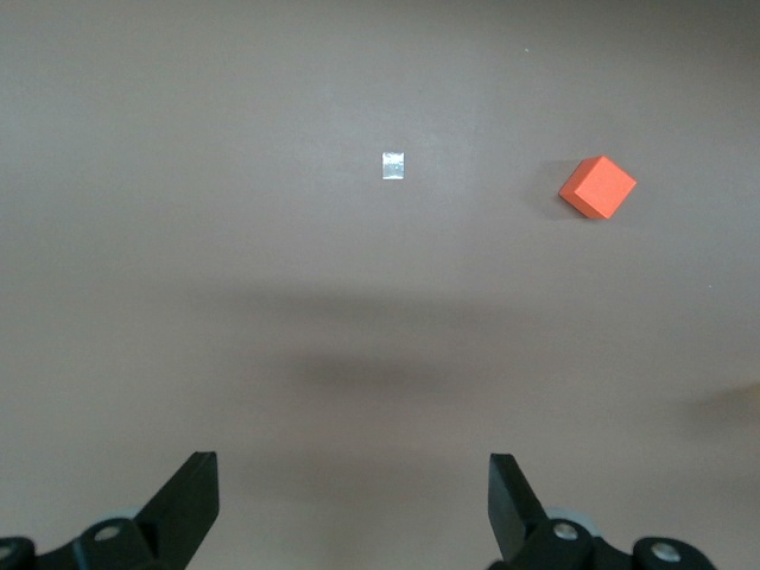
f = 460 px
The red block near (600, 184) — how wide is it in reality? around 0.061 m
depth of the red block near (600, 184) around 0.489 m
